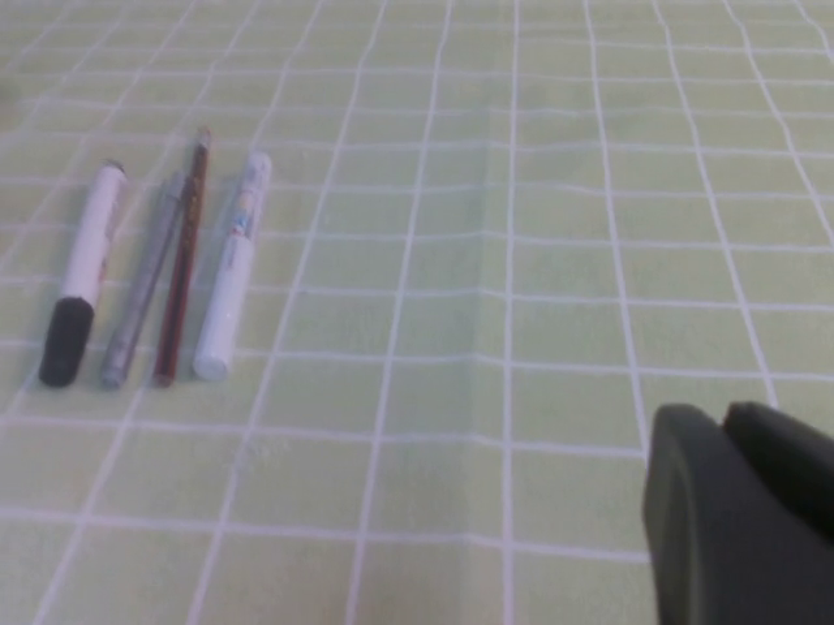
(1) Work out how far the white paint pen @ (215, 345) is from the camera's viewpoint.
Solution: The camera is 31.5 centimeters from the white paint pen @ (215, 345).
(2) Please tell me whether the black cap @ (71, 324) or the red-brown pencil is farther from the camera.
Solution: That's the red-brown pencil.
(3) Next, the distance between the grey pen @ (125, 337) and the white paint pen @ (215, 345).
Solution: The distance is about 4.1 centimeters.
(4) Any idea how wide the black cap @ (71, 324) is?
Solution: I'd estimate 1.5 centimeters.
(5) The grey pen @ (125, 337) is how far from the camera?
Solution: It's roughly 32.6 centimeters from the lens.
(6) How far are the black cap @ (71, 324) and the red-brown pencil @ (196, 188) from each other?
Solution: Around 11.1 centimeters.
